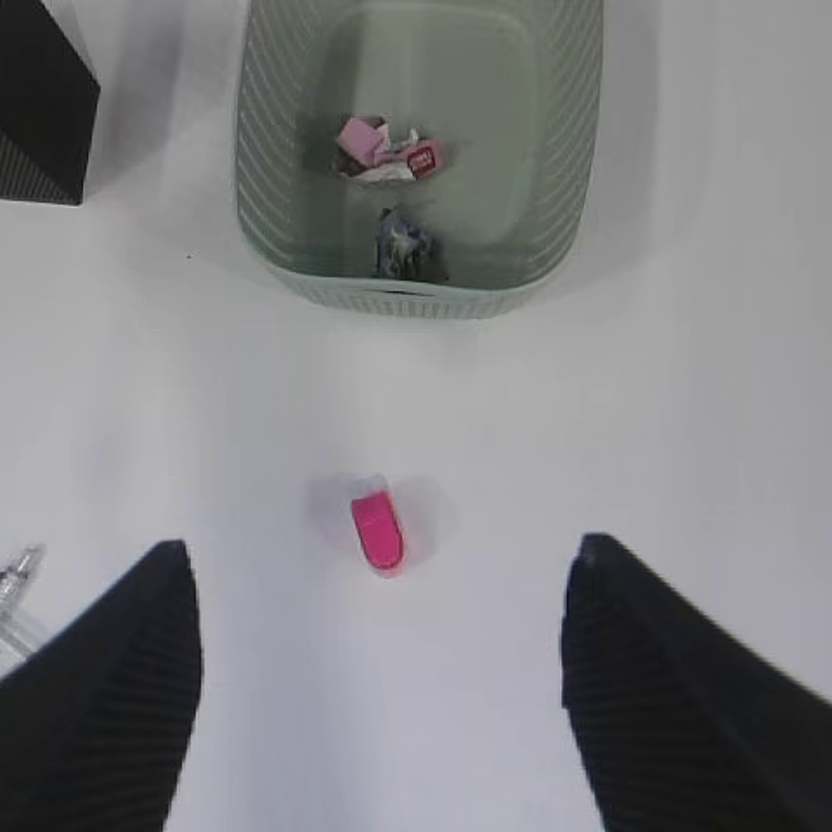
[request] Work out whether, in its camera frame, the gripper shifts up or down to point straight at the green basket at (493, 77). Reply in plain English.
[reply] Shift up.
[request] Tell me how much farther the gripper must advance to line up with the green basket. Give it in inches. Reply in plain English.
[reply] Approximately 15.4 in.
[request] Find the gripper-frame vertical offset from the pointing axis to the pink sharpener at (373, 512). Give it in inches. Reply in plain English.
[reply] It's 5.7 in down.
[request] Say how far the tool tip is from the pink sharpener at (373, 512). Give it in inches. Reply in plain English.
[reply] 10.9 in, roughly.
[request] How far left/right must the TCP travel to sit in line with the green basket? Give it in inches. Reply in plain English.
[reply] Estimate: 2.8 in to the right.
